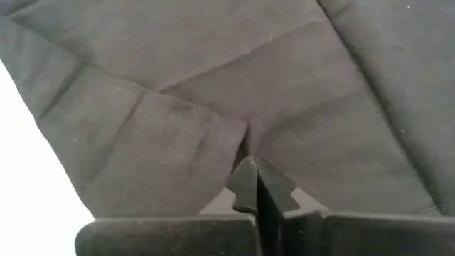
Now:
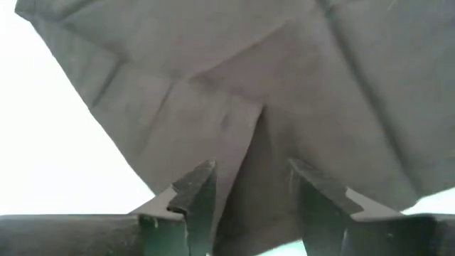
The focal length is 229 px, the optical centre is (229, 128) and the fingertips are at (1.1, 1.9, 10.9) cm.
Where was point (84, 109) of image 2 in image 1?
[31, 122]
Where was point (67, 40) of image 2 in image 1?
[16, 37]
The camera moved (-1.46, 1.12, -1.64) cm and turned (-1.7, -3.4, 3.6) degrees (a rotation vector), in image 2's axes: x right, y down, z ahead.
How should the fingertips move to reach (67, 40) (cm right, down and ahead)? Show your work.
In image 1: (16, 37)
Lens distortion: small
With the camera's turn undone = (16, 37) rotated by (1.7, 3.4, -3.6) degrees = (33, 47)
Disparity in x = 33 − 67 = -34 px
Pixels from centre = 33 − 229 = -196 px
Depth = (focal length × move right − pixels from centre × move ahead) / disparity = (229 × (-1.46) − (-196) × (-1.64)) / (-34) = (-334.34 − 321.44) / (-34) = -655.78 / (-34) = 19.3 cm
Right of the camera ≈ -13.8 cm
Down from the camera ≈ -7.5 cm
Offset = (right, down, depth) − fingertips = (-13.8, -7.5, 19.3) − (1.1, 1.9, 10.9) = (-14.9, -9.4, 8.4) cm
Is that point where the fingertips would close? no
